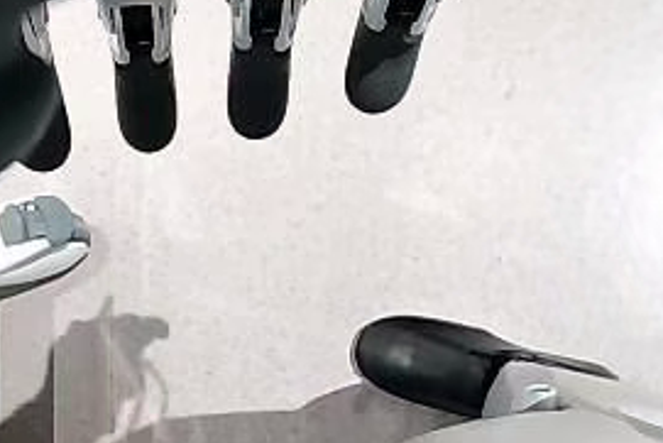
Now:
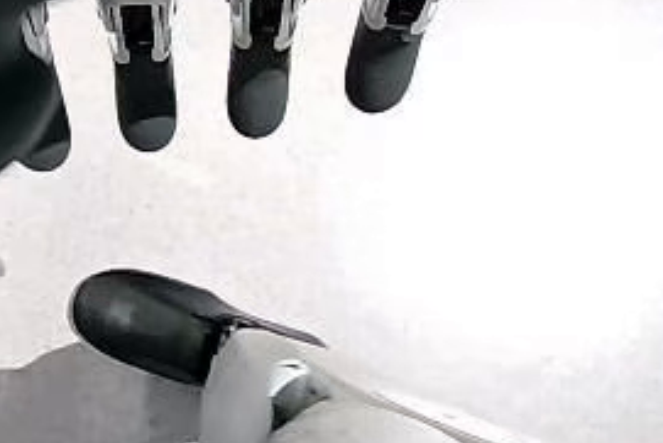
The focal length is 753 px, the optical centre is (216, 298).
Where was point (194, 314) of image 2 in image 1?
[472, 352]
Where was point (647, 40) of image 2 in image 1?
out of view
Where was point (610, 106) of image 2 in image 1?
out of view
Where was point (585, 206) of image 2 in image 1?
out of view
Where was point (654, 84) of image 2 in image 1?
out of view
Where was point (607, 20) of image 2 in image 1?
out of view
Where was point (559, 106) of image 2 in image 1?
out of view
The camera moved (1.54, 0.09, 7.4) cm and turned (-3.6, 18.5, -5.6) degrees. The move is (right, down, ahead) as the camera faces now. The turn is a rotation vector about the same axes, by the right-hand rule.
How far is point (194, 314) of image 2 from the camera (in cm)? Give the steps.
Match in image 1: (472, 352)
Lens distortion: small
With the camera's turn undone = (472, 352) rotated by (3.6, -18.5, 5.6) degrees = (216, 314)
Disparity in x = 216 − 194 = 22 px
Pixels from centre = 216 − 216 = 0 px
Depth = (focal length × move right − pixels from centre × move ahead) ÷ disparity = (753 × 1.54 − 0 × 7.4) ÷ 22 = (1159.62 − 0) ÷ 22 = 1159.62 ÷ 22 = 52.7 cm
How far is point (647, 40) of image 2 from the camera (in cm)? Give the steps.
Match in image 1: out of view, so can't triangulate
Estimated depth ≈ 55.4 cm
